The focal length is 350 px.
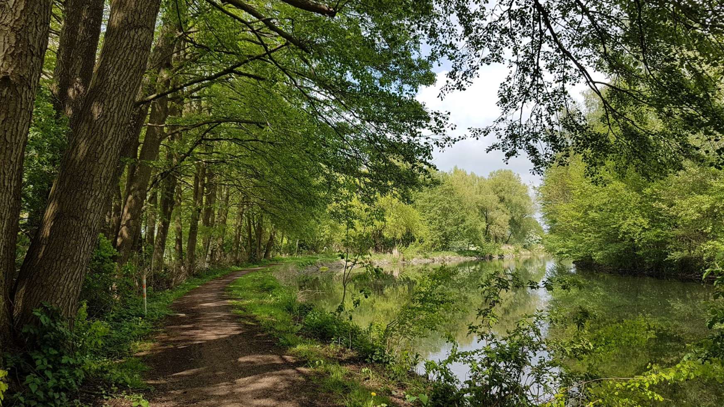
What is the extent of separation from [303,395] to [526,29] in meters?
6.41

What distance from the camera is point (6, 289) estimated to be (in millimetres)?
3457

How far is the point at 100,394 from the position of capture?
395 cm

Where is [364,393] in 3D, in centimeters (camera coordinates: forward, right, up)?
(480, 3, -260)

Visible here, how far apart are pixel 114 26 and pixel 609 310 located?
16429mm

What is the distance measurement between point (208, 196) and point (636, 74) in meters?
19.5

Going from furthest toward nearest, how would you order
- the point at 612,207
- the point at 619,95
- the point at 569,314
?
the point at 612,207, the point at 569,314, the point at 619,95

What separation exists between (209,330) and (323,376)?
3.46 m

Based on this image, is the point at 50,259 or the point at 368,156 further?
the point at 368,156

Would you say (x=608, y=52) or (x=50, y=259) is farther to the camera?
(x=608, y=52)

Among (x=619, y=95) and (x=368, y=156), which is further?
(x=368, y=156)

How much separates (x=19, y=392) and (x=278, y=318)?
5.90 metres

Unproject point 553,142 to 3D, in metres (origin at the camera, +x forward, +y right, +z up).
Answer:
(6.29, 3.44, 1.10)

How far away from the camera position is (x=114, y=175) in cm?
670

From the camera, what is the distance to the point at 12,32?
3143mm

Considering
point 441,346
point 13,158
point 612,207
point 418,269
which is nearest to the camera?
point 13,158

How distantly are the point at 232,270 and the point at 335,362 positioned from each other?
1931 centimetres

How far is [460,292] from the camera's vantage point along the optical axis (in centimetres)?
1644

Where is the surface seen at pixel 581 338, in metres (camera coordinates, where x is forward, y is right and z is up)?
(4.92, 3.08, -1.90)

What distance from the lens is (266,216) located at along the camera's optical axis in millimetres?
21266

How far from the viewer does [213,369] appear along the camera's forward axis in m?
5.32

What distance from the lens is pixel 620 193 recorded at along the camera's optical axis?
2209 centimetres

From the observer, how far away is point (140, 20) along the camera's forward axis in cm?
392
